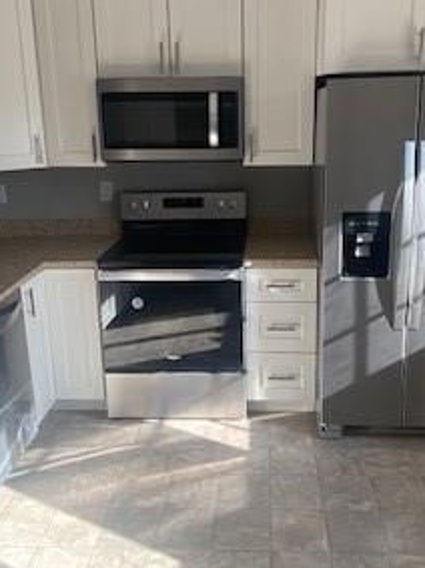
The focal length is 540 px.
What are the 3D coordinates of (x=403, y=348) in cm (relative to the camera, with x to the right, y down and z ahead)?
(93, 30, 258)

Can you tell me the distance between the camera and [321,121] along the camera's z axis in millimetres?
2458

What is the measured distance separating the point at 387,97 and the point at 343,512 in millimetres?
1775

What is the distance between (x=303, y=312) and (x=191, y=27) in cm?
158

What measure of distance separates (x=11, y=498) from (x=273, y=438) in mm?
1264

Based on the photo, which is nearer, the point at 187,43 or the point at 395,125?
the point at 395,125

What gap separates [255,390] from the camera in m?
2.99

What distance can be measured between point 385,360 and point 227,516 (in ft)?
3.34

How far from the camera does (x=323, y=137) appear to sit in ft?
7.81

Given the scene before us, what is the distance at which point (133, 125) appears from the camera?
2775 mm

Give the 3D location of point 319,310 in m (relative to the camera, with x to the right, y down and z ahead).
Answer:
(0.55, 0.12, 2.69)

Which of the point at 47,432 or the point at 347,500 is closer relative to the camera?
the point at 347,500

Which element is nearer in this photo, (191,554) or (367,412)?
(191,554)

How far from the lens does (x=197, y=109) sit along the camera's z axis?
8.86ft

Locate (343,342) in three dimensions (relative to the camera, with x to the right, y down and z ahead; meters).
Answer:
(0.65, 0.27, 2.62)

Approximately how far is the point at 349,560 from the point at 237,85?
2151 mm

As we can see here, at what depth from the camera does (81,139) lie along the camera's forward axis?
2.91 m

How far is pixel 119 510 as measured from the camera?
95.1 inches

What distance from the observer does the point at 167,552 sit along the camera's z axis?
219cm

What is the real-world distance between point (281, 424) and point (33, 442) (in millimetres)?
1300

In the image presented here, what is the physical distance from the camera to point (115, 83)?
2680mm
